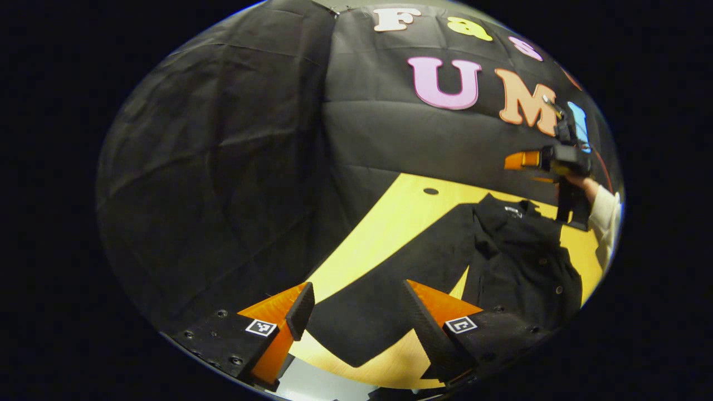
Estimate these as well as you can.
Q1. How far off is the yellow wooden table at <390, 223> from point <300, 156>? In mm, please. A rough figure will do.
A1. 438 millimetres

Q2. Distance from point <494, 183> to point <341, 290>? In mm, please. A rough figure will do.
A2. 705 millimetres

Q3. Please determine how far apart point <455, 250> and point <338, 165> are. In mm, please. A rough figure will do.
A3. 684 millimetres

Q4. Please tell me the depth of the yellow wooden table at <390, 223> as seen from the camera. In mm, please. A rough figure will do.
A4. 365 millimetres

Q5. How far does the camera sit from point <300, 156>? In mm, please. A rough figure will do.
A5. 605 millimetres

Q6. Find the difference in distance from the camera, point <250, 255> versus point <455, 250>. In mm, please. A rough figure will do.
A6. 161 millimetres

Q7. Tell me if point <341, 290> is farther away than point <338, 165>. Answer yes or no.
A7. no

